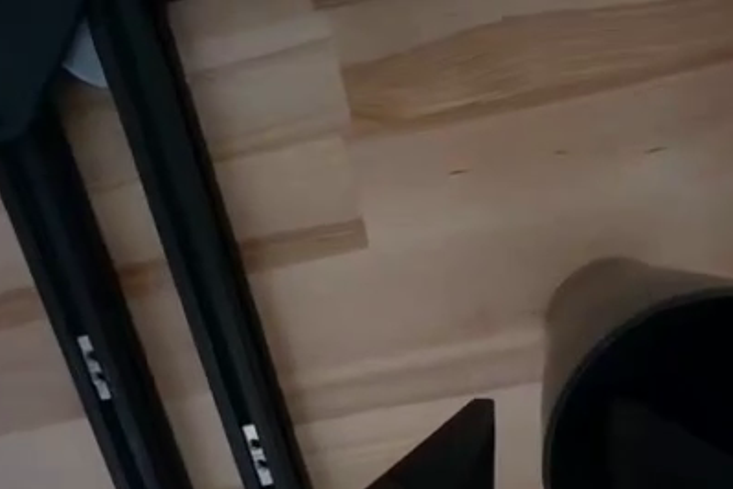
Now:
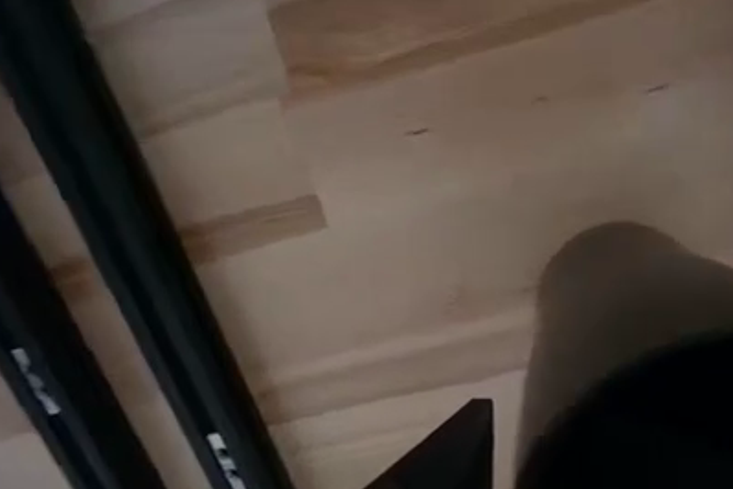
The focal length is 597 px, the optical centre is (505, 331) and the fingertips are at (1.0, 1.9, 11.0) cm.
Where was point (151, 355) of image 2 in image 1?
[203, 349]
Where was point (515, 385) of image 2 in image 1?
[528, 398]
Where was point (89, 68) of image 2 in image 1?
[185, 103]
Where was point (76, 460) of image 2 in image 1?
[119, 446]
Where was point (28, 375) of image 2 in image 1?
[88, 361]
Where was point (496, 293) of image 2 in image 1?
[510, 314]
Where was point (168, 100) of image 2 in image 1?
[245, 132]
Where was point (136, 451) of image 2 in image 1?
[170, 445]
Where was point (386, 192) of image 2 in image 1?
[423, 221]
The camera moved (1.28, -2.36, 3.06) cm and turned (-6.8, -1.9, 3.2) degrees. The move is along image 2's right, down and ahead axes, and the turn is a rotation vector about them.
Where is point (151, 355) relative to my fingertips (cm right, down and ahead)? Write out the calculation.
Same point in image 1: (203, 349)
Lens distortion: small
With the camera's turn undone = (203, 349) rotated by (6.8, 1.9, -3.2) degrees = (226, 294)
Parallax in x = 226 - 151 = 75 px
Pixels from centre = 226 - 505 = -279 px
Depth = (focal length × move right - pixels from centre × move ahead) / parallax = (597 × 1.28 - (-279) × 3.06) / 75 = (764.16 - (-853.74)) / 75 = 1617.9 / 75 = 21.6 cm
Right of the camera = (x - centre x) × depth / focal length = (151 - 505) × 21.6 / 597 = -12.8 cm
Down from the camera = (y - centre y) × depth / focal length = (355 - 331) × 21.6 / 597 = 0.9 cm
From the fingertips = (right, down, depth) - fingertips = (-12.8, 0.9, 21.6) - (1.0, 1.9, 11.0) = (-13.8, -1.0, 10.6) cm
Is that point where the fingertips would close? no
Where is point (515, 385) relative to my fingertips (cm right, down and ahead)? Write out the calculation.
Same point in image 1: (528, 398)
Lens distortion: small
With the camera's turn undone = (528, 398) rotated by (6.8, 1.9, -3.2) degrees = (549, 325)
Parallax in y = 325 - 385 = -60 px
Pixels from centre = 325 - 331 = -6 px
Depth = (focal length × move down - pixels from centre × move ahead) / parallax = (597 × (-2.36) - (-6) × 3.06) / (-60) = (-1408.92 - (-18.36)) / (-60) = -1390.56 / (-60) = 23.2 cm
Right of the camera = (x - centre x) × depth / focal length = (515 - 505) × 23.2 / 597 = 0.4 cm
Down from the camera = (y - centre y) × depth / focal length = (385 - 331) × 23.2 / 597 = 2.1 cm
From the fingertips = (right, down, depth) - fingertips = (0.4, 2.1, 23.2) - (1.0, 1.9, 11.0) = (-0.6, 0.2, 12.2) cm
Is that point where the fingertips would close? no
